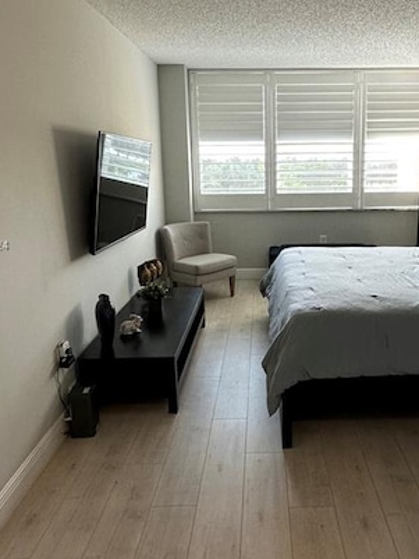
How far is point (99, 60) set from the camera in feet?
10.8

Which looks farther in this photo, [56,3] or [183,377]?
[183,377]

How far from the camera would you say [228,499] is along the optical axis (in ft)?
7.13

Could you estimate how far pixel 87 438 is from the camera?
9.01ft

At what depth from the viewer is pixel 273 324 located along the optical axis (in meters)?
2.85

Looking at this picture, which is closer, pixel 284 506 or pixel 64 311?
pixel 284 506

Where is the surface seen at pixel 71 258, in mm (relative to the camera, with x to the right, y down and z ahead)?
(-770, -139, 2873)

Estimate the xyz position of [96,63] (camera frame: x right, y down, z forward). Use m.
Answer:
(-0.74, -1.48, 3.24)

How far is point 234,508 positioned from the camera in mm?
2121

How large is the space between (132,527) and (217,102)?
179 inches

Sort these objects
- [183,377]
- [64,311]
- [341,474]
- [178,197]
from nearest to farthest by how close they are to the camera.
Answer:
1. [341,474]
2. [64,311]
3. [183,377]
4. [178,197]

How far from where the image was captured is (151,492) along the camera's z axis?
227 centimetres

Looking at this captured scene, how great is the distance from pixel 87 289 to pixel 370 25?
2.83 metres

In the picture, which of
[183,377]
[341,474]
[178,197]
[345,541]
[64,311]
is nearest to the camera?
[345,541]

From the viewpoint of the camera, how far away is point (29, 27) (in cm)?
232

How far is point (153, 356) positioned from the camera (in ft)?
9.32

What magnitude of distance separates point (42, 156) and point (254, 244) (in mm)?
3592

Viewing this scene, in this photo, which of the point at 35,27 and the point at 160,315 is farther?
the point at 160,315

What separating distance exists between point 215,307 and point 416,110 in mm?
3289

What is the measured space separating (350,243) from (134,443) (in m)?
3.89

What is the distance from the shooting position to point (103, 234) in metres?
3.08

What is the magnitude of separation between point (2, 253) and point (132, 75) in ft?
8.57

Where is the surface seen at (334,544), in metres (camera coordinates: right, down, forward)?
(0.50, 1.02, 1.87)
